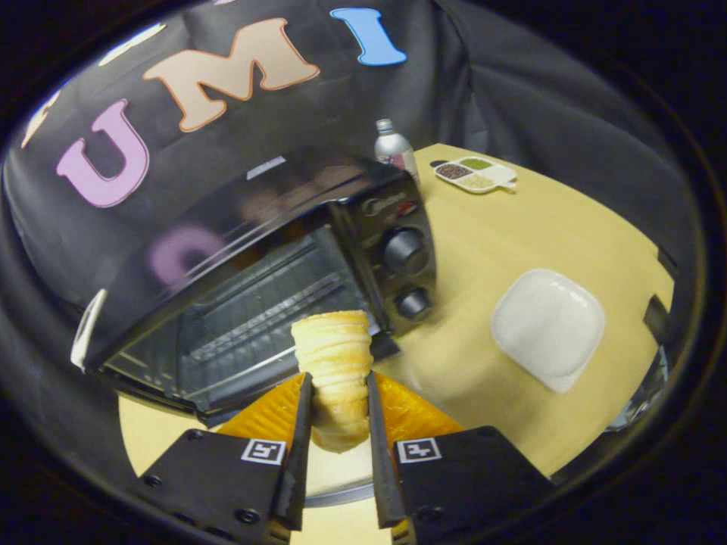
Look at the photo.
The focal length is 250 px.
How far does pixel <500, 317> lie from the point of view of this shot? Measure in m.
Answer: 0.249 meters
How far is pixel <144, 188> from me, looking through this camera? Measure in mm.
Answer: 399 millimeters
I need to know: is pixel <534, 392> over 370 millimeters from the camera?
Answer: no
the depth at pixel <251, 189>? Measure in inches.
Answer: 7.8 inches
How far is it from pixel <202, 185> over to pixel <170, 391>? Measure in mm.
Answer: 544 millimeters
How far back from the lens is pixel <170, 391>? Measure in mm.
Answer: 168 millimeters
